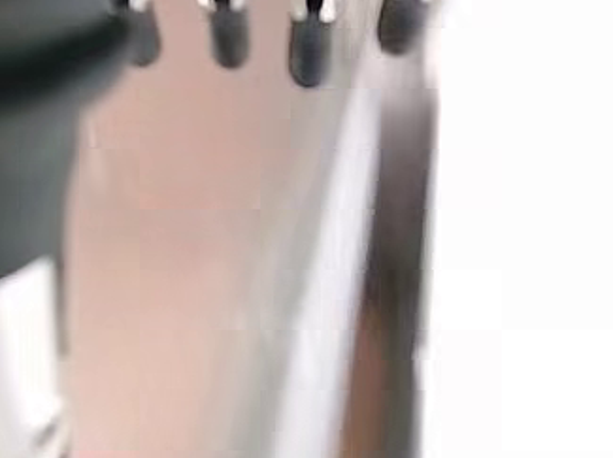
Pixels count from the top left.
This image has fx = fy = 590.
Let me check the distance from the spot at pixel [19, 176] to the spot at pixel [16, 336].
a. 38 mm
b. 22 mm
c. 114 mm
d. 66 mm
a.
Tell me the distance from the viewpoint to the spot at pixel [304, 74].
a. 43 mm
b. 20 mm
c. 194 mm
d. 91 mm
c.
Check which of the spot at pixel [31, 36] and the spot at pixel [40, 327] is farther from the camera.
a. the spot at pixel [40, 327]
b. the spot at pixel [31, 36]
a.
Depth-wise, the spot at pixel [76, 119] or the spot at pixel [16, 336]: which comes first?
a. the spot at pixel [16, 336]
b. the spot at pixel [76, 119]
b.
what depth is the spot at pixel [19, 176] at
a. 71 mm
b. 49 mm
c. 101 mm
a.
